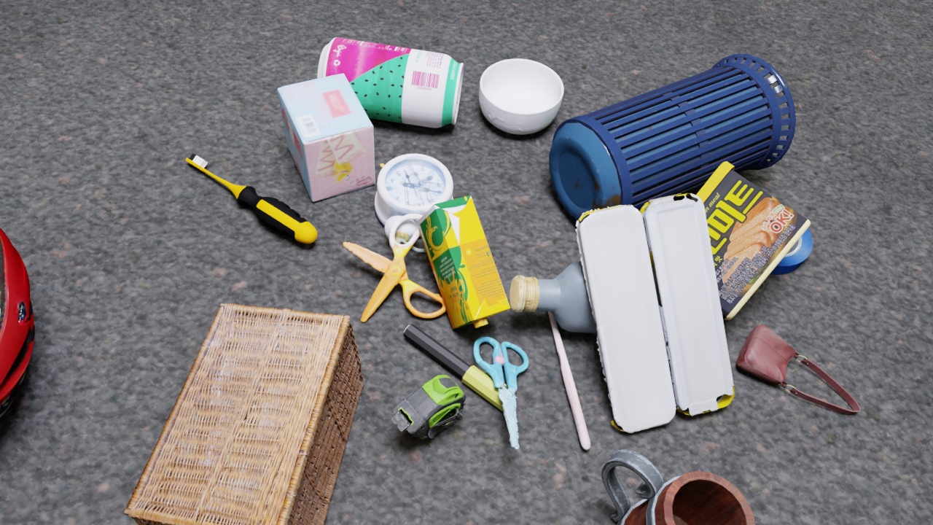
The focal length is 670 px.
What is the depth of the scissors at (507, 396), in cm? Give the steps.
Opposite edges: (474, 341), (519, 448)
Physical span across the view ~ 10.6 cm
Span in the image = sqrt((519 - 474)**2 + (448 - 341)**2) = 116 px
Depth = focal length * physical span / span in the image = 670 * 10.6 / 116 = 61.2 cm
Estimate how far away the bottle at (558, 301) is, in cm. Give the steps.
Opposite edges: (509, 296), (588, 296)
Physical span across the view ~ 7.7 cm
Span in the image = 588 - 509 = 79 px
Depth = focal length * physical span / span in the image = 670 * 7.7 / 79 = 65.3 cm
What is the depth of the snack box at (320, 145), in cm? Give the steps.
Opposite edges: (317, 78), (343, 193)
Physical span across the view ~ 13.1 cm
Span in the image = sqrt((343 - 317)**2 + (193 - 78)**2) = 118 px
Depth = focal length * physical span / span in the image = 670 * 13.1 / 118 = 74.4 cm
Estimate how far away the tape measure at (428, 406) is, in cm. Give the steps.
Opposite edges: (399, 430), (461, 388)
Physical span across the view ~ 6.5 cm
Span in the image = sqrt((461 - 399)**2 + (430 - 388)**2) = 75 px
Depth = focal length * physical span / span in the image = 670 * 6.5 / 75 = 58.1 cm
